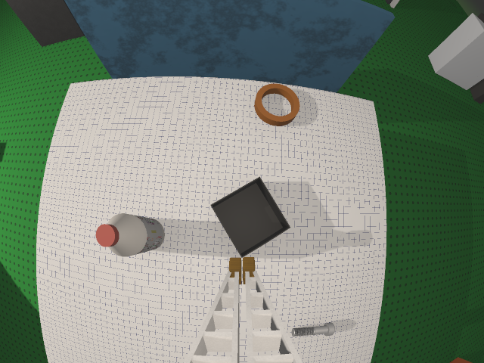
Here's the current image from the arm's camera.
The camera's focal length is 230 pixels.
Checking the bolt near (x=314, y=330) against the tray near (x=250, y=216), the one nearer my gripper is the tray.
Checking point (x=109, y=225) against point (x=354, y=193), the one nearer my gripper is point (x=109, y=225).
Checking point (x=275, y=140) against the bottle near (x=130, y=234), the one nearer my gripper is the bottle near (x=130, y=234).
